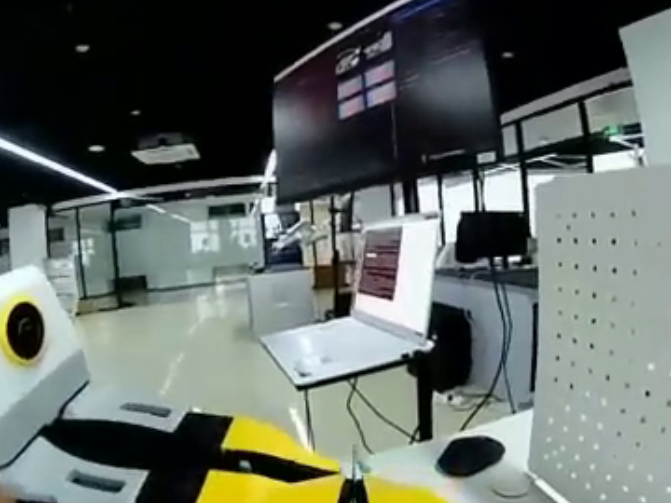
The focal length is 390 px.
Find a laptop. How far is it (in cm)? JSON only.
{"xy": [384, 332], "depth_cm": 82.7}
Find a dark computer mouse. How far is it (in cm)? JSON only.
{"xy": [466, 457], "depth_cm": 50.0}
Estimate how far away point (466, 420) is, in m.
2.196
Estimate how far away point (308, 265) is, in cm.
465.2
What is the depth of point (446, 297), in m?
2.793
